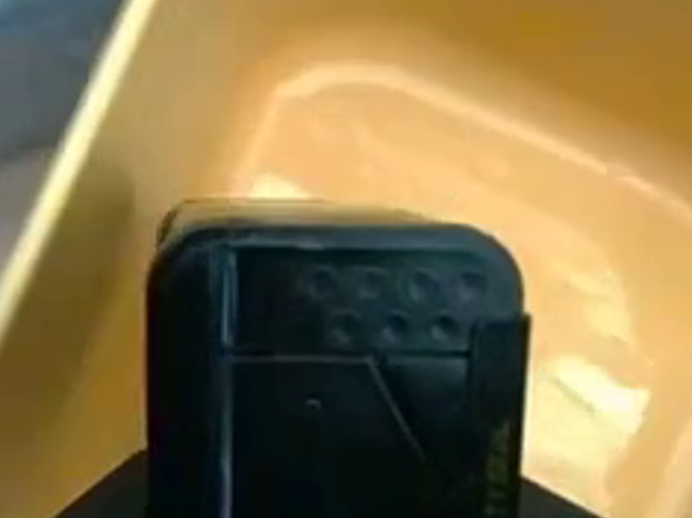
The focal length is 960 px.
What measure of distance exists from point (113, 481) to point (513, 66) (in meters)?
0.138

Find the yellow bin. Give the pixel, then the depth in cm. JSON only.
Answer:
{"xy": [469, 183], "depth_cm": 20.5}

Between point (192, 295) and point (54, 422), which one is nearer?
point (192, 295)

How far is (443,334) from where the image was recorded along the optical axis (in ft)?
0.272

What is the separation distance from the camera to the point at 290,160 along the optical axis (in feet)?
0.653

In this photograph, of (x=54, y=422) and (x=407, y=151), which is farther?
(x=407, y=151)

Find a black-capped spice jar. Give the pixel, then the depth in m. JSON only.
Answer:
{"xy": [337, 448], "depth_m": 0.080}

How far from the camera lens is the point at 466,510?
3.23 inches

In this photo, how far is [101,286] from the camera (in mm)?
149

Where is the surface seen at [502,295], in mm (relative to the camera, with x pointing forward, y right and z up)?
(84, 13, -3)

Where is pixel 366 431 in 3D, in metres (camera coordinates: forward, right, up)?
(0.081, 0.002, -0.015)

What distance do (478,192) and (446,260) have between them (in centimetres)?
12.3

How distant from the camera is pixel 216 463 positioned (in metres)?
0.078

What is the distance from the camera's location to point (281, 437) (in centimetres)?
8.0

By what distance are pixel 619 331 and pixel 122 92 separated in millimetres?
125

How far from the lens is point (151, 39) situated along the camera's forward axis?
4.75 inches

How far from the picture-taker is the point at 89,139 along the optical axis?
113 mm

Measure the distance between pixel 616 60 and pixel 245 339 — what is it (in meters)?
0.133

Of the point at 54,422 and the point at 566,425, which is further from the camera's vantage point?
the point at 566,425
